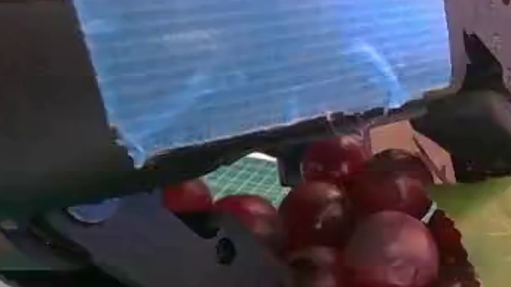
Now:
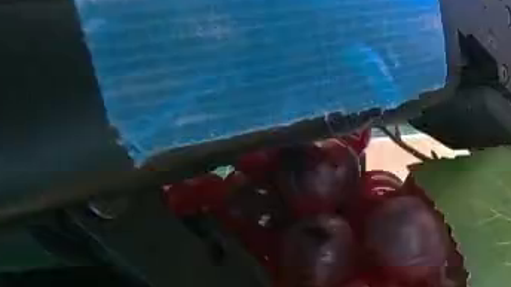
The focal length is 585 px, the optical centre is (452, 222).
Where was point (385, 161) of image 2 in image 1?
out of view
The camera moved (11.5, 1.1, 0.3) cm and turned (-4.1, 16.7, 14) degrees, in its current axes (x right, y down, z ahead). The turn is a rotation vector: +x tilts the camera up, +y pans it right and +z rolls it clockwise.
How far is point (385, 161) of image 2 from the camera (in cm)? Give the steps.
Same point in image 1: out of view, so can't triangulate
Depth ≈ 26.5 cm
